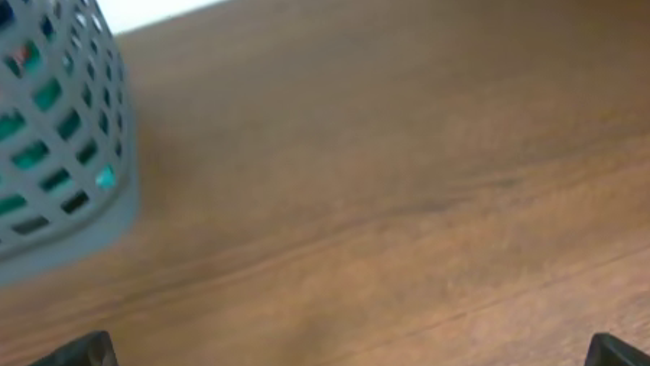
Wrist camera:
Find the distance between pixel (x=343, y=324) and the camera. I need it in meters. Approx. 0.271 m
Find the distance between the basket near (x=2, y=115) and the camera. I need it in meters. Approx. 0.260 m
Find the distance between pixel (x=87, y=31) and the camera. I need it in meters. Approx. 0.349 m
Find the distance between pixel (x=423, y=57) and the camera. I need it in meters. Approx. 0.432 m
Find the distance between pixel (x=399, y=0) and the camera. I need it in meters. Approx. 0.514 m
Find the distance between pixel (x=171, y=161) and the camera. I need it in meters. Approx. 0.406 m
